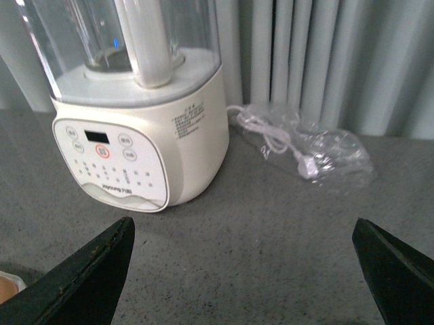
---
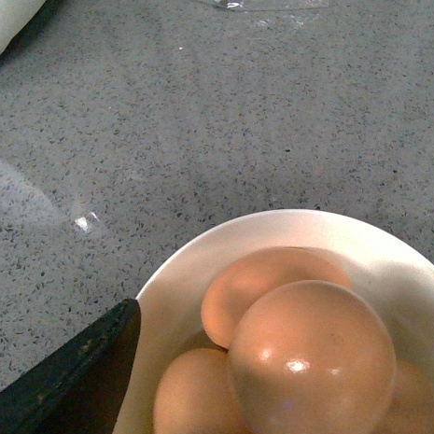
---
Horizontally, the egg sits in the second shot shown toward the right.
